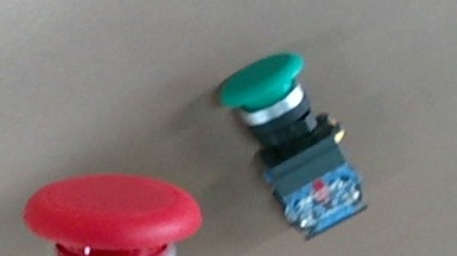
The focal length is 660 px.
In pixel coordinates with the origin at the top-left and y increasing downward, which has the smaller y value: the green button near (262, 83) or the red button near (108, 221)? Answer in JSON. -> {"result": "the green button"}
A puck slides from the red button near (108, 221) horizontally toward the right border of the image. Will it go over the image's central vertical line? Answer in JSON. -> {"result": "yes"}
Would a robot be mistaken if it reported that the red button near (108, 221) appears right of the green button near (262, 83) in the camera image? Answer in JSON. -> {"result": "yes"}
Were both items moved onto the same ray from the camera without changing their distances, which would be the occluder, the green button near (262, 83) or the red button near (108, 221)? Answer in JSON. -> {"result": "the red button"}
